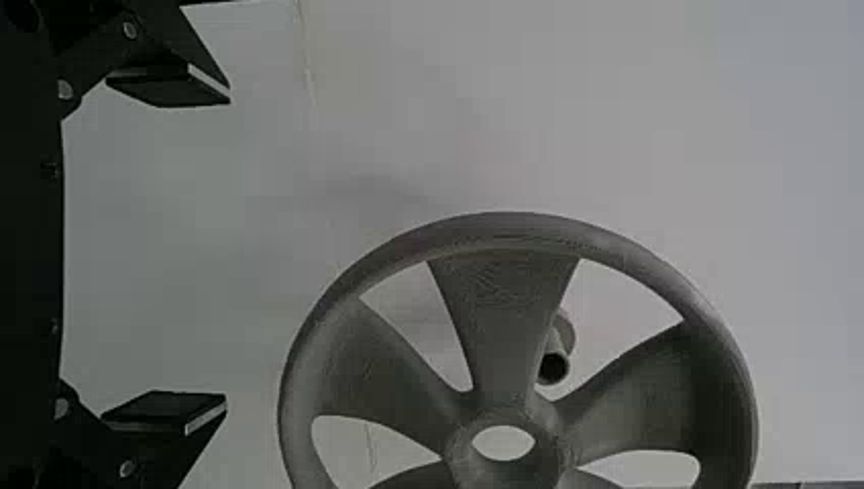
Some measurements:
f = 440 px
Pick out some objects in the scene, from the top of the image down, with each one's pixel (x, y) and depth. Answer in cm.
1. gray spoked wheel: [502, 278]; 25.0 cm
2. gray cylindrical tube: [555, 363]; 41.1 cm

